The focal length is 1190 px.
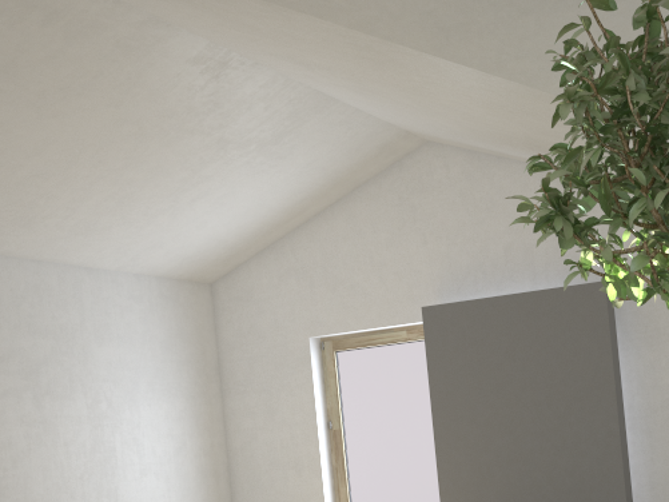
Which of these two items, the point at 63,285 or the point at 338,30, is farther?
the point at 63,285

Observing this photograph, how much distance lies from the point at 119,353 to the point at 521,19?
5596 millimetres

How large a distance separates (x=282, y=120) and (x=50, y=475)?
125 inches

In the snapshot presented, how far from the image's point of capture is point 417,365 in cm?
1049

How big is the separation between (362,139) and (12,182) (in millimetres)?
2833

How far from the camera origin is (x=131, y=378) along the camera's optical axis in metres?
10.2

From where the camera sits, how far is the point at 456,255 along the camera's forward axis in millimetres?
10182

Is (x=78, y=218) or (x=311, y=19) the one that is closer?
(x=311, y=19)

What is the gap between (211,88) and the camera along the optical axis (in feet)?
27.0

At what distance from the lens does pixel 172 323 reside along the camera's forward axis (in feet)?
35.3

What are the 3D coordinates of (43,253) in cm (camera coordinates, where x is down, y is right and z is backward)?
(4, -216, -941)

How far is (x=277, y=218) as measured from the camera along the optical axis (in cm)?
1061

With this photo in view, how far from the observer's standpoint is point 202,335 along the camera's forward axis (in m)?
11.1

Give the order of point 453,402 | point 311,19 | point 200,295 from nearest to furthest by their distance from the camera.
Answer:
point 311,19 → point 453,402 → point 200,295

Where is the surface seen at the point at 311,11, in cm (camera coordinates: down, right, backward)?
(-107, -9, -567)

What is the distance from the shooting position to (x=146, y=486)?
1006cm

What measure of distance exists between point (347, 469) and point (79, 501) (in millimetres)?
2488

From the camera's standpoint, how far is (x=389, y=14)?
561 cm

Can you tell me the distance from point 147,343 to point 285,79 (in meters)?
3.02

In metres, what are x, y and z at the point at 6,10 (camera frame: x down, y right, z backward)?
(-1.22, -1.67, -6.70)

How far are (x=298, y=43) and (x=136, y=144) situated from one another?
216cm

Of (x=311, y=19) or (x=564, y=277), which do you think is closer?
(x=311, y=19)

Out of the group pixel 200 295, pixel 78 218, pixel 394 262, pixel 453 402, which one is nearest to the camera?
pixel 78 218
